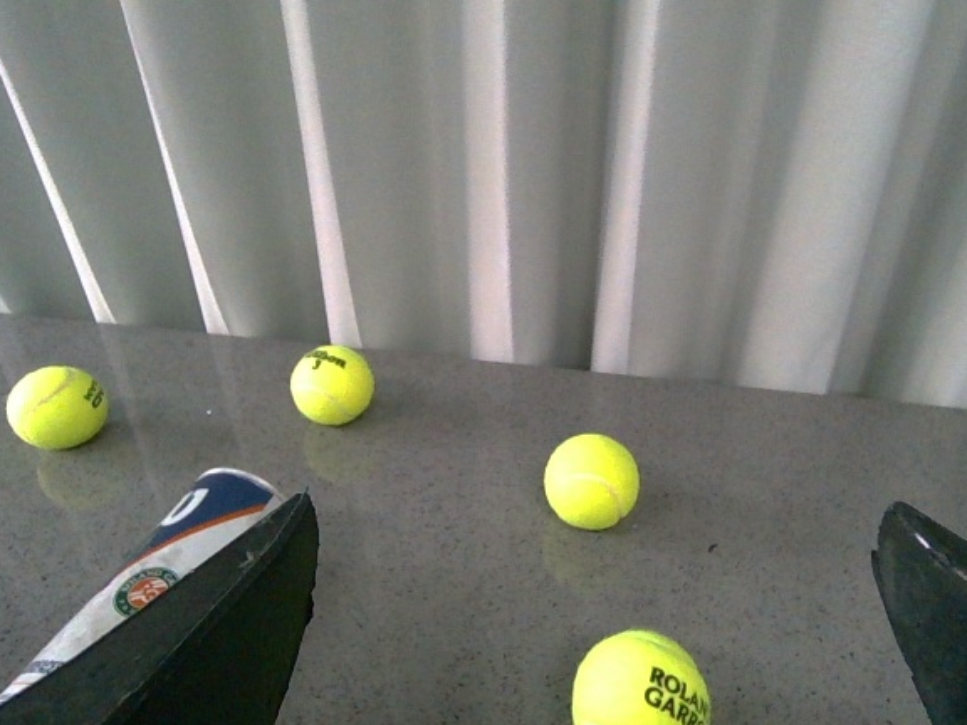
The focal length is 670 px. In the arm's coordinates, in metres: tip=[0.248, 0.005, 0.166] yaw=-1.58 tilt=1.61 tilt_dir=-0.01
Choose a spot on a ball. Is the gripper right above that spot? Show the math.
Ball: at (640, 695)
Going straight down, the gripper lands: below the image
Error right in the image ≈ 0.037 m
Error up in the image ≈ 0.120 m
Image right, in the arm's axes = (cos(yaw), sin(yaw)) = (cos(-1.58), sin(-1.58)) = (-0.009, -1.000)
Image up, in the arm's axes = (-sin(yaw), cos(yaw)) = (1.000, -0.009)
Move = error right × image right + error up × image up = 0.037 × (-0.009, -1.000) + 0.120 × (1.000, -0.009) = (0.120, -0.038) m
Goal = tip + move = (0.248, 0.005) + (0.120, -0.038) = (0.368, -0.033) m
Distance to move = √(0.120² + (-0.038)²) = 0.126 m
Lined up (within 0.02 m)? 0.126 ≥ 0.02, so no
